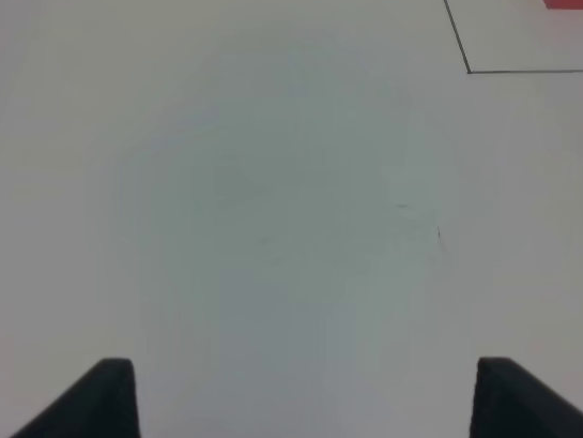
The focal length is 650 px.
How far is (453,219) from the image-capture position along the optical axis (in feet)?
1.40

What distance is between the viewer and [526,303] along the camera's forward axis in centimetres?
39.4

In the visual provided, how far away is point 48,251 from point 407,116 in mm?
265

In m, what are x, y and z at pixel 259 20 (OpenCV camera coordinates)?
(-0.026, -0.163, 0.537)

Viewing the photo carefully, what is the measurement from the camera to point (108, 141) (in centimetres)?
45.5

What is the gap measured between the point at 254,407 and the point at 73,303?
12.3 centimetres

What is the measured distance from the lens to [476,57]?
52.1 centimetres

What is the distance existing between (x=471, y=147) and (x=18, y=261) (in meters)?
0.31

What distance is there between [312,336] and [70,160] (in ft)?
0.68

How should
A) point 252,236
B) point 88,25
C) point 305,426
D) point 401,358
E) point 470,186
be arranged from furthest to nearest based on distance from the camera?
point 88,25, point 470,186, point 252,236, point 401,358, point 305,426

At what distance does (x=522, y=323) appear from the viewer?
386mm

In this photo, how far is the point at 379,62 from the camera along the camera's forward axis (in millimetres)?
514

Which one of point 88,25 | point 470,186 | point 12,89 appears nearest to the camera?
point 470,186

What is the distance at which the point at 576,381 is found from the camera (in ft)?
1.20

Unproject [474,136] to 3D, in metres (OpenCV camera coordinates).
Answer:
(0.132, -0.059, 0.471)

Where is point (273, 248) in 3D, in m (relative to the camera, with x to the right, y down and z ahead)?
(-0.011, 0.019, 0.409)

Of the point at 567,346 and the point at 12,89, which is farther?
the point at 12,89

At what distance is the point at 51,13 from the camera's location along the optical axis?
0.53 metres

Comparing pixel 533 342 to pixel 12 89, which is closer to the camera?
pixel 533 342

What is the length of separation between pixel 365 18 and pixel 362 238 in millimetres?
221

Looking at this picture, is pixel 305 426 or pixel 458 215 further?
pixel 458 215

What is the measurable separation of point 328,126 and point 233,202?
9.6cm

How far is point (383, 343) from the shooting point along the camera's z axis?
0.38 meters
